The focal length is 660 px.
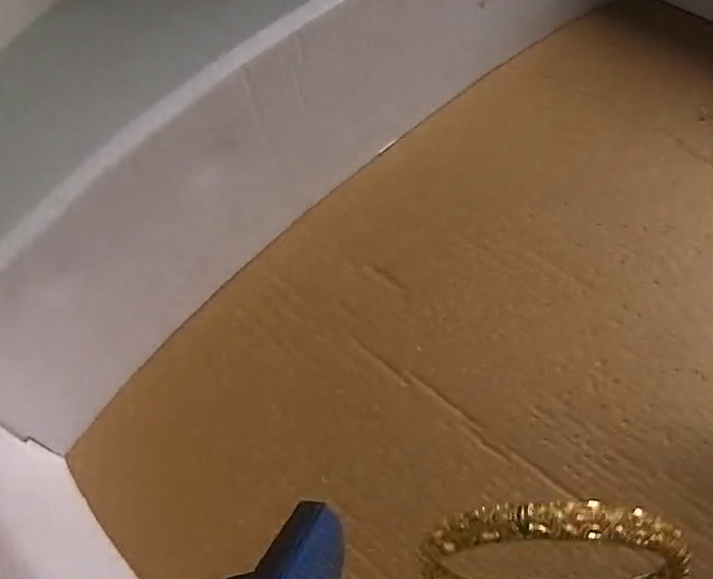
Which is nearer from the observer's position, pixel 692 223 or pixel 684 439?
pixel 684 439

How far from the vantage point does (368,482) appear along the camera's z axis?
0.24 m

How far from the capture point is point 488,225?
294mm

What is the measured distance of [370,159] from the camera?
0.33 m

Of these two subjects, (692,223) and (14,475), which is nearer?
(14,475)

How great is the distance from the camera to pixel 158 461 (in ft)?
0.87

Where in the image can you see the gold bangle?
(555, 558)

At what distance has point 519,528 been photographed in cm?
21.3

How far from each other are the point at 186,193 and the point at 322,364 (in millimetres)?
93

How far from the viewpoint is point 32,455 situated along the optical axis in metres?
0.26

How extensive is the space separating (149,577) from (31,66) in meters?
0.52

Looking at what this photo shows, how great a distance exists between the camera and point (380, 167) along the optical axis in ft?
1.09

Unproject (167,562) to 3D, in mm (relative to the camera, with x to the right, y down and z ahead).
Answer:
(-81, 104, 239)

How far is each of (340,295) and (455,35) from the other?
0.15m

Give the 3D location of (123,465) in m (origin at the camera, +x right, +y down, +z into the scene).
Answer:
(-0.106, 0.073, 0.270)

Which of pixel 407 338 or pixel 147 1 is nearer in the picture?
pixel 407 338

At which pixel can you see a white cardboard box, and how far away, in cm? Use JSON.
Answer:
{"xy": [296, 64], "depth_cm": 27.3}

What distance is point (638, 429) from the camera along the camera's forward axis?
0.22m

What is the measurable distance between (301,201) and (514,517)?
18.0 centimetres
